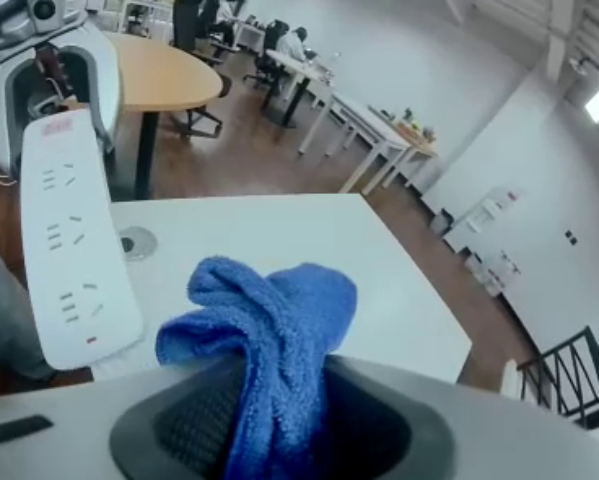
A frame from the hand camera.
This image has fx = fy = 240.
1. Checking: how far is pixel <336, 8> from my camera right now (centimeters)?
About 381.3 cm.
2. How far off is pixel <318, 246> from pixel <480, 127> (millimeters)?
About 3997 mm.
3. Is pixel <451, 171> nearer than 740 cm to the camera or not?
Yep.
